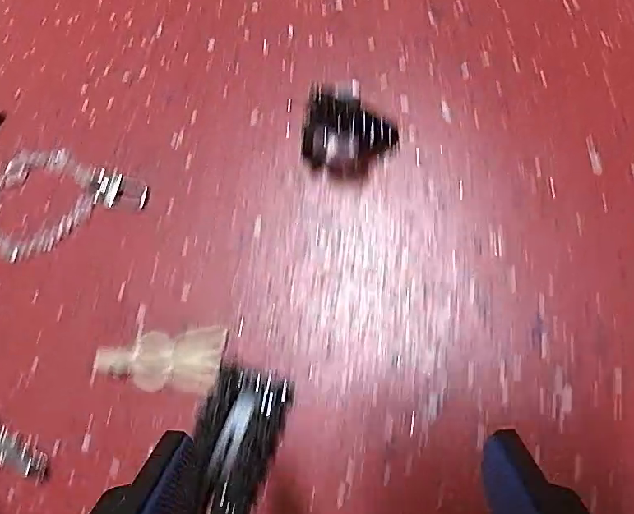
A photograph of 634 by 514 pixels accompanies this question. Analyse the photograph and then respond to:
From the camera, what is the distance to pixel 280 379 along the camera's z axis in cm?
16.9

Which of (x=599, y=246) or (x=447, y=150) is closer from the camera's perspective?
(x=599, y=246)

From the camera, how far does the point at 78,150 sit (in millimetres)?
224

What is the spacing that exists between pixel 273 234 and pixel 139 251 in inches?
2.28

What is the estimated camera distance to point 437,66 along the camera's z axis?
7.45 inches

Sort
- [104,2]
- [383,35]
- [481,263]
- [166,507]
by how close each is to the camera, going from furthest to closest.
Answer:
1. [104,2]
2. [383,35]
3. [481,263]
4. [166,507]

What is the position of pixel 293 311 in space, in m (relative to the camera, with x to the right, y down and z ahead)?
(-0.008, 0.019, 0.175)

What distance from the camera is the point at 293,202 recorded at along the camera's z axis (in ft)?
0.61

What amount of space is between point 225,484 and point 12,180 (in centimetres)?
19.1

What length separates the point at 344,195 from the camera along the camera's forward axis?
0.18m

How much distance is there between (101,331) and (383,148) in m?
0.13

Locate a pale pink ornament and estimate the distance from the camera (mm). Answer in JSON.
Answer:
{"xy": [167, 363], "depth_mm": 179}

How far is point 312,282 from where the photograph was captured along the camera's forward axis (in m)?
0.18

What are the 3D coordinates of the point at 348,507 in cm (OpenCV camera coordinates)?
(1.0, 8.2, 15.2)

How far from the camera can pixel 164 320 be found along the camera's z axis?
18.6cm

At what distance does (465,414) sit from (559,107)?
120mm

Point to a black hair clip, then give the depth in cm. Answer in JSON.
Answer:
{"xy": [348, 137], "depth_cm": 17.2}

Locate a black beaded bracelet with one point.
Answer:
(241, 457)

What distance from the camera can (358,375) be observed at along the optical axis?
163 mm

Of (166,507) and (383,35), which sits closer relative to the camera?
(166,507)
